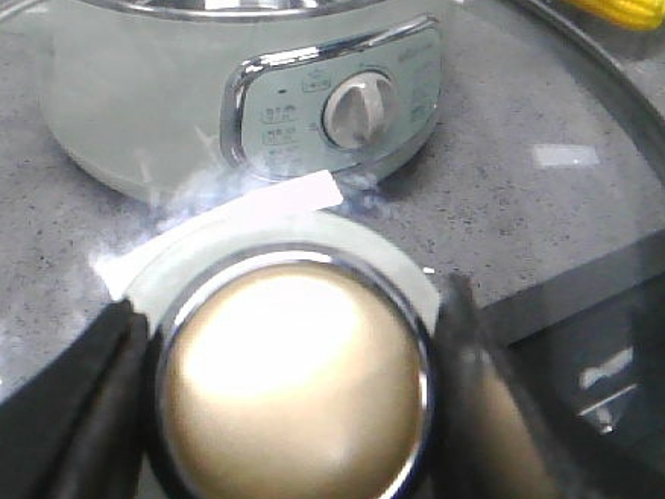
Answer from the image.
The distance between the camera and the spot at (421, 291) comes out to 122 millimetres.
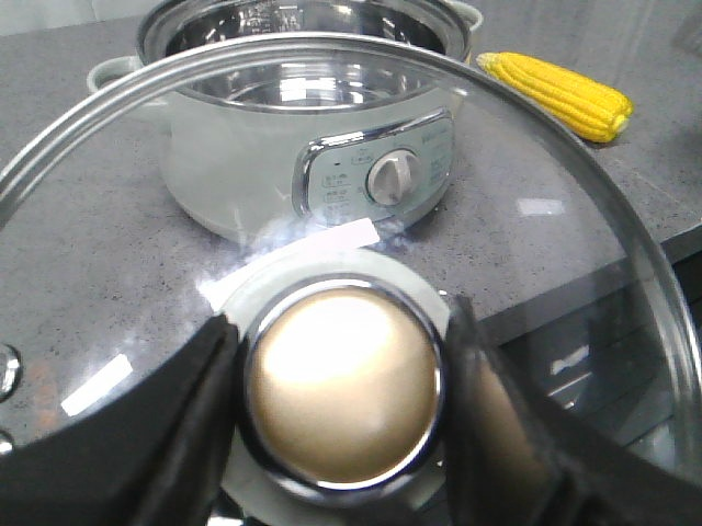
The distance between the camera and the spot at (234, 232) comes out to 384 millimetres.
